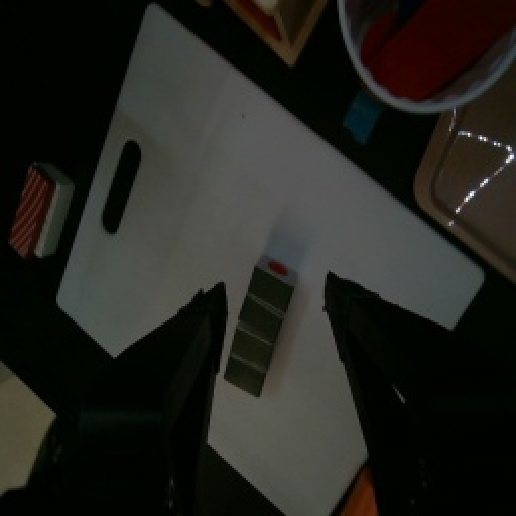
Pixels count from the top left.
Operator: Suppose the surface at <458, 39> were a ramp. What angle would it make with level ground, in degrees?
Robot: 17
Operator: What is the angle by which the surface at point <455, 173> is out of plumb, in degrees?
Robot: 89
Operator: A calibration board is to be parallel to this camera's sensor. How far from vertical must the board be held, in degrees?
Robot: 74
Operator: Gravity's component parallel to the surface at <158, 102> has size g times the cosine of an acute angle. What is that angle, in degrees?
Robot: 90
